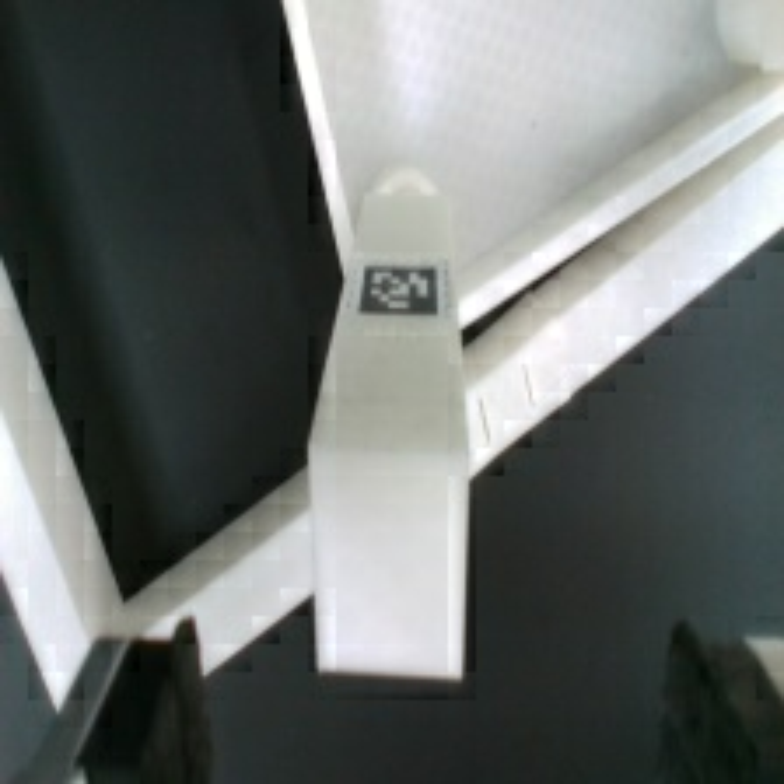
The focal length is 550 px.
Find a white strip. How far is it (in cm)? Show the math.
Position in the image: (488, 281)
Edge pixels: (605, 178), (631, 216)
Span in pixels = sqrt((631 - 605)^2 + (216 - 178)^2) = 46 px
Actual span: about 1.8 cm
Depth = focal length * actual span / span in pixels = 550 * 1.8 / 46 = 21.5 cm
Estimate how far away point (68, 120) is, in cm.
21.9
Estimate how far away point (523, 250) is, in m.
0.231
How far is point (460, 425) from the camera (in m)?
0.107
